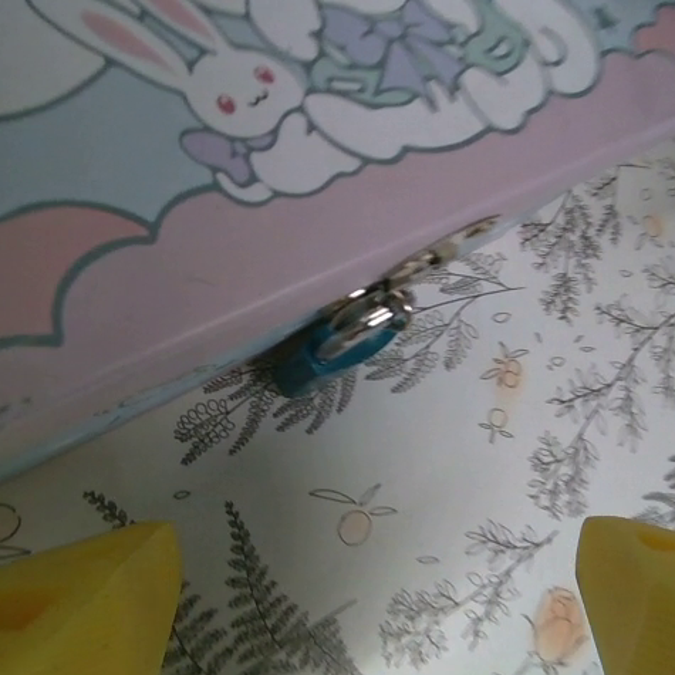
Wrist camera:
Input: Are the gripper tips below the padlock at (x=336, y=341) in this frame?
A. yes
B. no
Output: A
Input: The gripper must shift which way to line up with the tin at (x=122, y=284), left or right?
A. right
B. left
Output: B
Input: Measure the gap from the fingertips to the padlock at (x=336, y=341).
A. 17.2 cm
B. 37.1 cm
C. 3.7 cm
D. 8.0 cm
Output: C
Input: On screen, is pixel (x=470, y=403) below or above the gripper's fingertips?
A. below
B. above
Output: B
